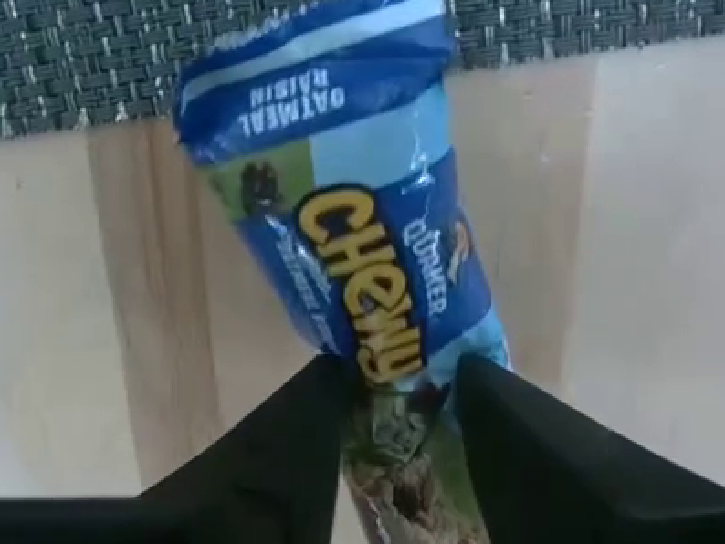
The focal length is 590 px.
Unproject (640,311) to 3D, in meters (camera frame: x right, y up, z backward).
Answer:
(0.050, -0.007, -0.109)

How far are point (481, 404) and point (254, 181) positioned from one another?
0.048 metres

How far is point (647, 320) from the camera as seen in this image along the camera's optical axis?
10.9 centimetres

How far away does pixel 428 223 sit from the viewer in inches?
3.37

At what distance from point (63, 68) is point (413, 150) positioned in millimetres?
63

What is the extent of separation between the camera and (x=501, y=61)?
9.6 centimetres

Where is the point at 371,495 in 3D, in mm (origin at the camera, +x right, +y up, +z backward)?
(1, -38, -101)

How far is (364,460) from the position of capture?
0.099m

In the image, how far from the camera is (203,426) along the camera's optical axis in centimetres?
12.0

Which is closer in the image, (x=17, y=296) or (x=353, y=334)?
(x=353, y=334)

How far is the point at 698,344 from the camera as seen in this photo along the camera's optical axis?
110mm

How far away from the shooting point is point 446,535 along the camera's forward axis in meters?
0.104

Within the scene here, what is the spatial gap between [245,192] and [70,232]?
45 millimetres

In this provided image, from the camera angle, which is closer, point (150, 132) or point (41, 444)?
point (150, 132)

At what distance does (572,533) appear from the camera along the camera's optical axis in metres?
0.065

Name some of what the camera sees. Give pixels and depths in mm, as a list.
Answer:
- blue-and-white granola bar (346, 181): 81 mm

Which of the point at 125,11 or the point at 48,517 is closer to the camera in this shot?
the point at 48,517
